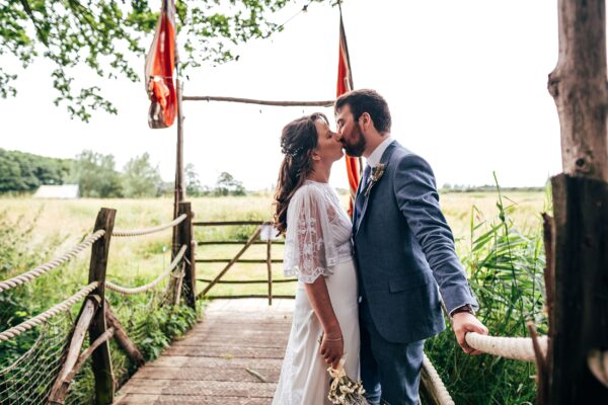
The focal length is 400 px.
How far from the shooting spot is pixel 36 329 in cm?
354

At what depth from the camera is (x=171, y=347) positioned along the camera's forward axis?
373 centimetres

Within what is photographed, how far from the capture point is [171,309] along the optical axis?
13.9 ft

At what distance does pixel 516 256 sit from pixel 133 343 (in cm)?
293

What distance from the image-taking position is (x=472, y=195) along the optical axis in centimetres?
498

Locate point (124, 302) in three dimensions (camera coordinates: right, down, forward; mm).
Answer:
(-1530, 849, 3430)

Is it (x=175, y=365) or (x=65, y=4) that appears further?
(x=65, y=4)

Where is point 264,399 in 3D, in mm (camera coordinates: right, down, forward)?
(-269, 1358, 2777)

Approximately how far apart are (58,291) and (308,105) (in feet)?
11.6

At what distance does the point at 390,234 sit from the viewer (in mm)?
1578

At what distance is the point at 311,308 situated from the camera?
1.82 metres

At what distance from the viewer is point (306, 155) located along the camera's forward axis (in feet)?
6.22

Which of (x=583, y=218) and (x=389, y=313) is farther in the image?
(x=389, y=313)

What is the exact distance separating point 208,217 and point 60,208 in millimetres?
7978

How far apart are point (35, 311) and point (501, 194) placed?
4.08m

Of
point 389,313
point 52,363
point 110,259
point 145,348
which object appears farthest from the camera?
point 110,259

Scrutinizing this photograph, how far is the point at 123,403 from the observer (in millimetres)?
2725

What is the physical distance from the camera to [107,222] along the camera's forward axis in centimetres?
260

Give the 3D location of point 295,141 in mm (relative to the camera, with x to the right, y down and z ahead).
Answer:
(-40, -288, 1895)

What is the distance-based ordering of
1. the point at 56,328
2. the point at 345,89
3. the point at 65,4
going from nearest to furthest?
the point at 56,328 → the point at 345,89 → the point at 65,4

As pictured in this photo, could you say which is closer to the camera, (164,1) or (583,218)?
(583,218)

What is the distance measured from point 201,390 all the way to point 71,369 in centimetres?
94

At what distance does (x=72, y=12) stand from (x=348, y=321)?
18.2ft
